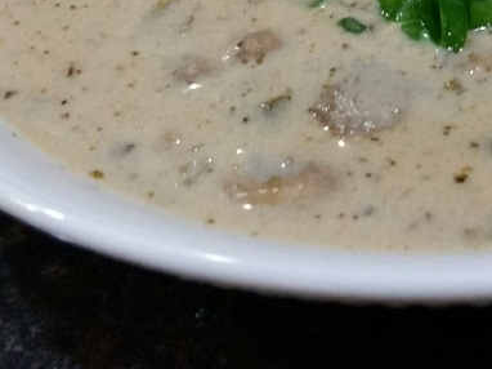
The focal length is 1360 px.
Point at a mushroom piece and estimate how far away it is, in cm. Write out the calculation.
Position in the image: (283, 187)
Opposite edges: (227, 194), (335, 179)
Apparent span = √((335 − 227)² + (194 − 179)²) = 109 px
Physical span ≈ 1.8 cm
Distance = focal length × physical span ÷ apparent span = 1360 × 1.8 ÷ 109 = 22.5 cm
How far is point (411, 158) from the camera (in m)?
0.23
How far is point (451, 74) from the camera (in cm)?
24.5
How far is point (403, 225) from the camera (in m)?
0.22
